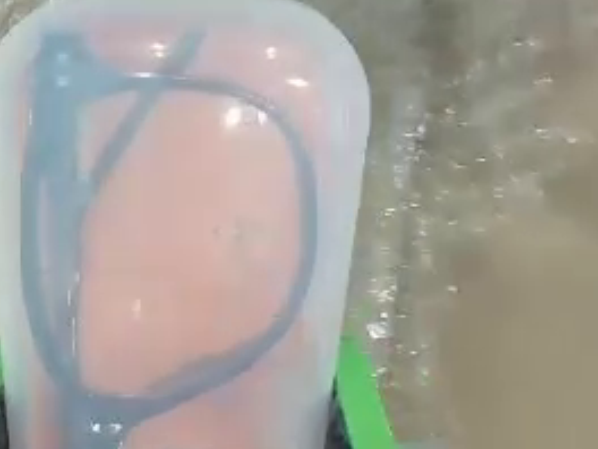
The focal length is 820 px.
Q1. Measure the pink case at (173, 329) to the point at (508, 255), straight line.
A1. 8.9 centimetres

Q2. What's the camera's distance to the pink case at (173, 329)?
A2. 12.3 centimetres

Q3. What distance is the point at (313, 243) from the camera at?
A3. 12.6 centimetres

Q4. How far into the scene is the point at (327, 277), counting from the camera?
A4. 12.8 centimetres

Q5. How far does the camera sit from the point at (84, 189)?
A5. 11.7 centimetres

